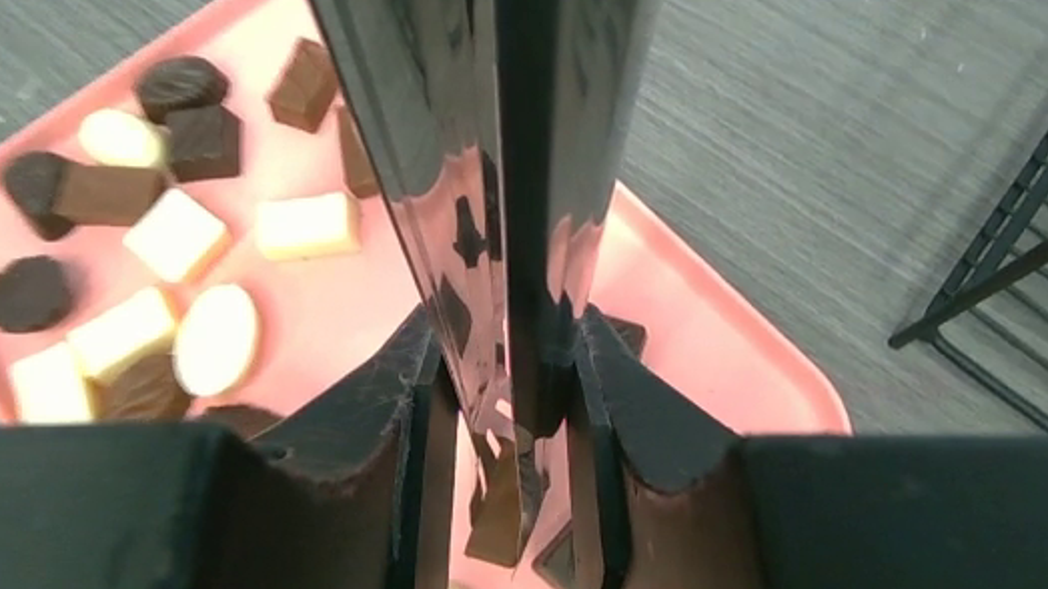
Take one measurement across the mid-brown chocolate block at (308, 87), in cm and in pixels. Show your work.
True size ≈ 2.2 cm
Endpoints: (282, 74), (332, 99)
Apparent size = √((332 - 282)² + (99 - 74)²) = 56 px
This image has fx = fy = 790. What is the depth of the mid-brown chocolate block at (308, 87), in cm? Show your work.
Depth = focal length · true size / apparent size = 790 · 2.2 / 56 = 31.0 cm
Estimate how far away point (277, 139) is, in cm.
31.7
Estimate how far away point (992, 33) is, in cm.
33.6
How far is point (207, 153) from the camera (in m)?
0.300
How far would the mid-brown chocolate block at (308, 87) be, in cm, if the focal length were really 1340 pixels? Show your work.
Depth = focal length · true size / apparent size = 1340 · 2.2 / 56 = 52.6 cm
